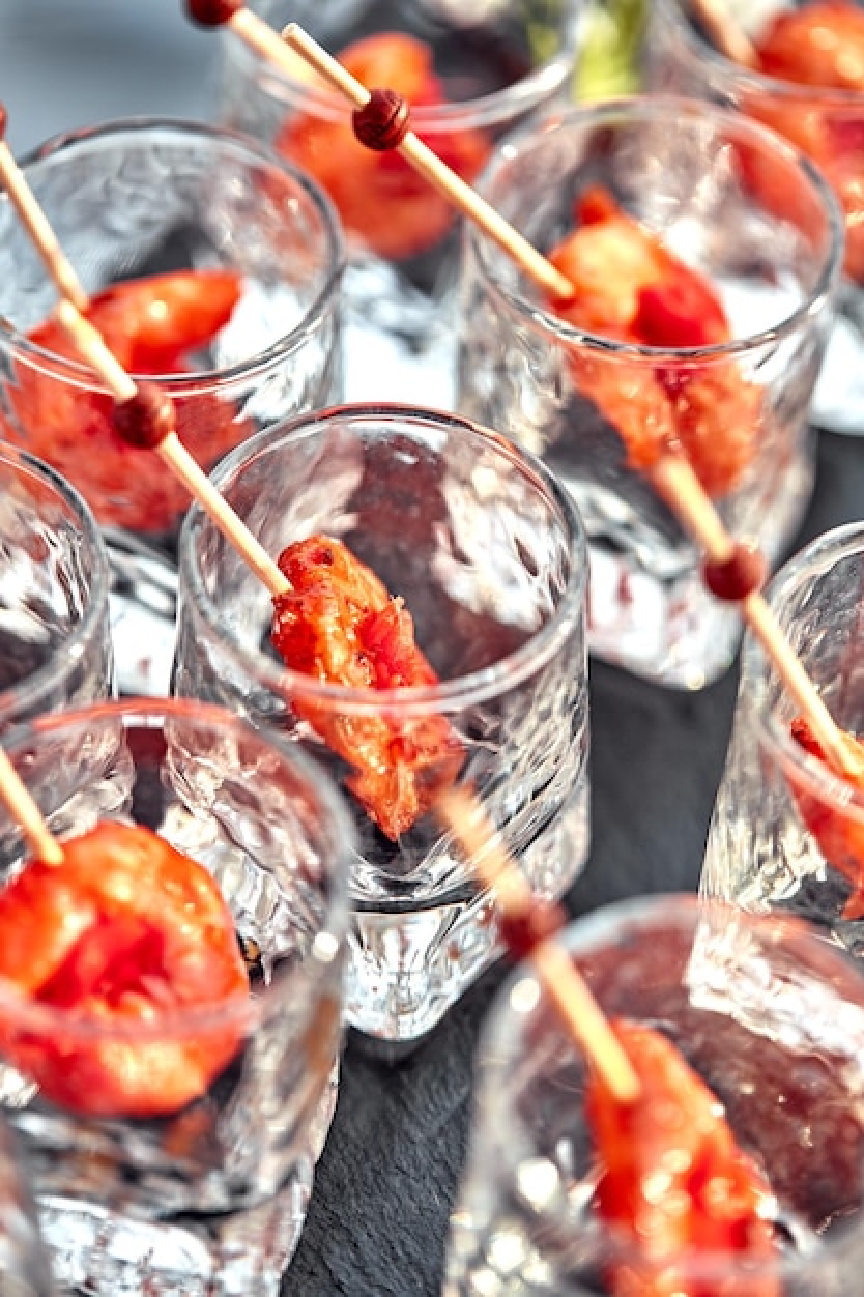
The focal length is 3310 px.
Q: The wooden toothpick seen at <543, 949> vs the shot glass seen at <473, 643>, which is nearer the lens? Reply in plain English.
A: That's the wooden toothpick.
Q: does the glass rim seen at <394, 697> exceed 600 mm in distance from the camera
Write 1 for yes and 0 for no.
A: 0
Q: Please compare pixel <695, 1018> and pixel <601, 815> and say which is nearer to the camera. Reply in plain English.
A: Pixel <695, 1018>, by the look of it.
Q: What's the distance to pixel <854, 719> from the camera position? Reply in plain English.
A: Roughly 403 mm.
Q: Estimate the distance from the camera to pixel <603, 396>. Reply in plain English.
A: That's 426 mm.
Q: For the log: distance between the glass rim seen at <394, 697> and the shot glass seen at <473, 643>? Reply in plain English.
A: About 55 mm, straight-line.
